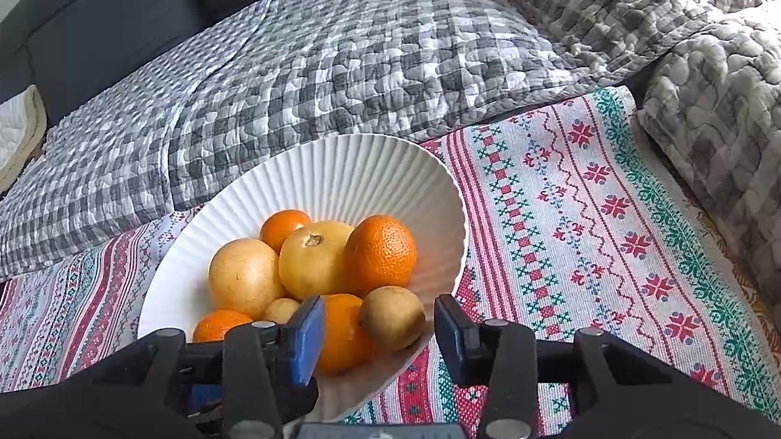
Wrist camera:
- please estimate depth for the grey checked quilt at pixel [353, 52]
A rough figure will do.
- About 360 millimeters.
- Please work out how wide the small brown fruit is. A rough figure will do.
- About 25 millimeters.
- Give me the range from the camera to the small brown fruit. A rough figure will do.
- About 168 millimeters.
